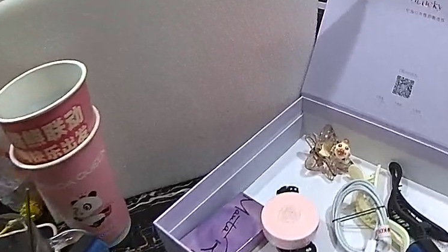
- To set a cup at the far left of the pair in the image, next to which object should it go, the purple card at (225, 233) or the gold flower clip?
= the purple card
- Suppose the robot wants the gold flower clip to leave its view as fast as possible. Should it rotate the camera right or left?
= left
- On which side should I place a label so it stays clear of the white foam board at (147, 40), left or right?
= right
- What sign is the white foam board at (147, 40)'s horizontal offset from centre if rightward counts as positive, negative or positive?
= negative
